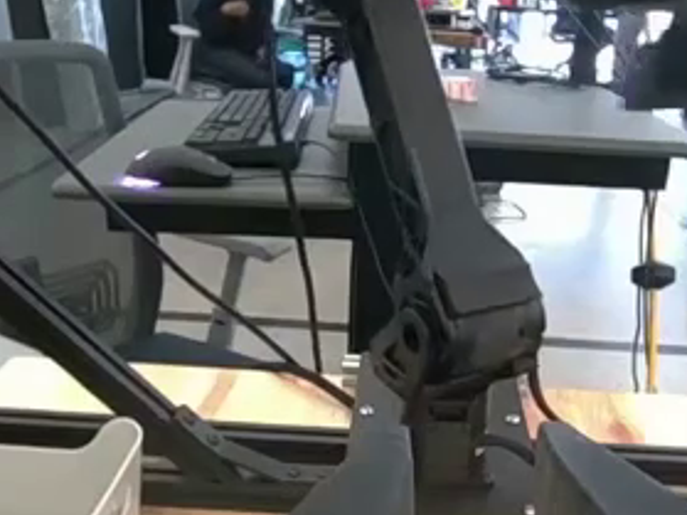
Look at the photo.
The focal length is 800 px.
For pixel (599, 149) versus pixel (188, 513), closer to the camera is pixel (188, 513).
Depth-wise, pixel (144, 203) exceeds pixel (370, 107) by 0.444 m.
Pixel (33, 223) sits 1.410 m from the camera.
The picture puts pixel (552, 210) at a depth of 3.759 m.
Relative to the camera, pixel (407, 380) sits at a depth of 0.469 m.
